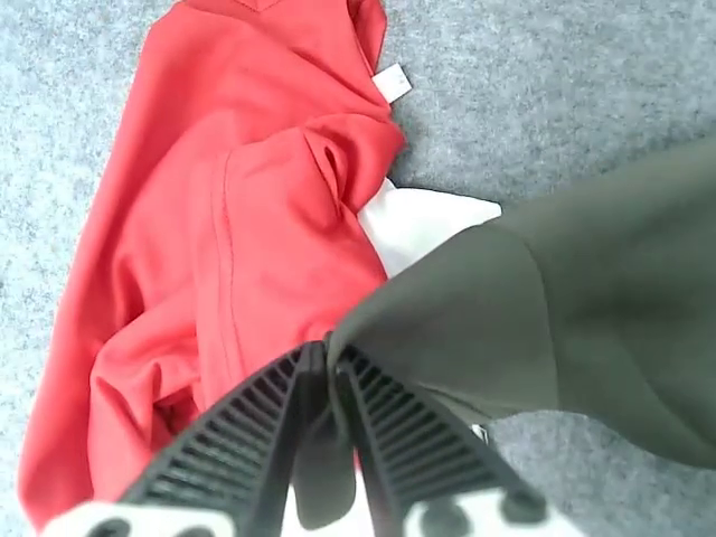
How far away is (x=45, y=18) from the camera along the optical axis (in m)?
0.28

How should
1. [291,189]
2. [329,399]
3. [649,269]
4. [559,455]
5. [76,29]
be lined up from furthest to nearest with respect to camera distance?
[76,29] > [559,455] > [649,269] > [291,189] > [329,399]

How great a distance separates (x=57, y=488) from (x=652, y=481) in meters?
0.26

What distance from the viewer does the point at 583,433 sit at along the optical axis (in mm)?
235

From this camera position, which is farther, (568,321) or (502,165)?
(502,165)

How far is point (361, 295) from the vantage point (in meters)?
0.19

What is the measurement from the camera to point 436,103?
252 millimetres

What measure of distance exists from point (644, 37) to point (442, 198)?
129mm

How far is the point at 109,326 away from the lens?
205 mm

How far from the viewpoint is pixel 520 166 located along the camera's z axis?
9.66 inches

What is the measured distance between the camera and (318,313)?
7.37 inches

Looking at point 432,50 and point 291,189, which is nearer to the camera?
point 291,189

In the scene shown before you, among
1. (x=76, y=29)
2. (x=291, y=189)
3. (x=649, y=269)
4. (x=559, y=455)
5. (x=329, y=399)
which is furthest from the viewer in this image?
(x=76, y=29)

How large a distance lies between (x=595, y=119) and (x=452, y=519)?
8.88 inches

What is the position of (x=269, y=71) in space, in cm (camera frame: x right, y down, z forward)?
(-3.9, -8.9, 22.7)

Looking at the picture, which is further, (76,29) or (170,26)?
(76,29)

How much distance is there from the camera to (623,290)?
20.7cm

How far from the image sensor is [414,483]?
0.08 meters

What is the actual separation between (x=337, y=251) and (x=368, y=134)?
5.3 centimetres

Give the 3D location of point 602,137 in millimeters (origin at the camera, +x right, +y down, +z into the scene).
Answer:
(117, -63, 242)

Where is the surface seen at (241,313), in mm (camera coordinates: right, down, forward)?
(-43, 17, 189)

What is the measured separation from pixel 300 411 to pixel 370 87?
176 mm

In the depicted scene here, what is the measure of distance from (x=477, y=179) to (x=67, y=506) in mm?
233
